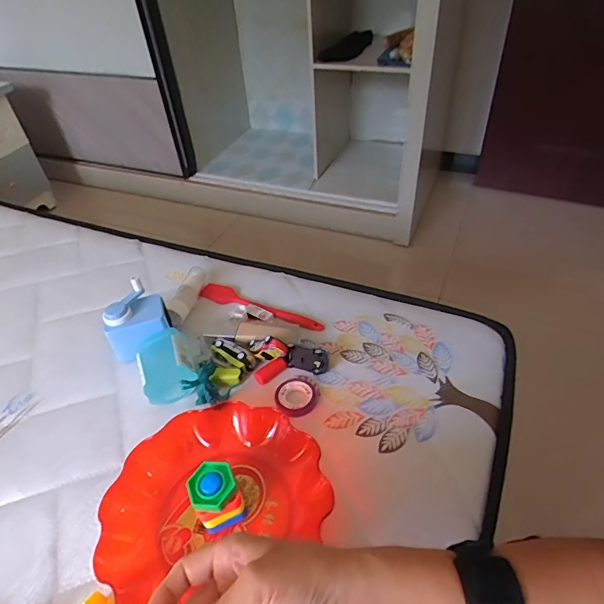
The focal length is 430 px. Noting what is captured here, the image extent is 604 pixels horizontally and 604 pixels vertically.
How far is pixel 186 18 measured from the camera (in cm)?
136.0

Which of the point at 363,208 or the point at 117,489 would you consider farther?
the point at 363,208

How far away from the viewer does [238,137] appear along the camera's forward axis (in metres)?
1.76

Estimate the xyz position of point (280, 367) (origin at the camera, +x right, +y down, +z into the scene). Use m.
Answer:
(-0.027, 0.082, 0.547)

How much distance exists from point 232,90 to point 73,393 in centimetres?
142.4

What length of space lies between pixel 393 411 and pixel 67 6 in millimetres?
1441

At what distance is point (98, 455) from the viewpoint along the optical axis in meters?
0.48

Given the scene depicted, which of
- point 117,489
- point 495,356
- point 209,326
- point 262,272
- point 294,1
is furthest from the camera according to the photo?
point 294,1

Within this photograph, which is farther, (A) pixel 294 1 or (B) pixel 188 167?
(B) pixel 188 167

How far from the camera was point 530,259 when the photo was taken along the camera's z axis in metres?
1.45

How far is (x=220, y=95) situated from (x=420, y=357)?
4.715 ft

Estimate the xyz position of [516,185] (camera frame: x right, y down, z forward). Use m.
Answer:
(0.845, -0.460, 1.712)

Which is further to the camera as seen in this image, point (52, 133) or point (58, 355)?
point (52, 133)

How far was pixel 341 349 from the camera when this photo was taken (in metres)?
0.57

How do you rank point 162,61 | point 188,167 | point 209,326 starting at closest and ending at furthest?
point 209,326, point 162,61, point 188,167

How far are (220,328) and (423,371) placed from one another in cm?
27.2

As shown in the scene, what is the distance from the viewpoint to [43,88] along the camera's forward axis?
1475 millimetres

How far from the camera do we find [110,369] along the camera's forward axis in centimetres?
56.6

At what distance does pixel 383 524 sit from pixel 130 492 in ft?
0.82

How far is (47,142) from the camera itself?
161.0cm

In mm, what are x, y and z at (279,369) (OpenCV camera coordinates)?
(-29, 86, 548)

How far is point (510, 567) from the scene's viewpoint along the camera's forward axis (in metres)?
0.28

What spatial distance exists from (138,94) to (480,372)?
1327 millimetres
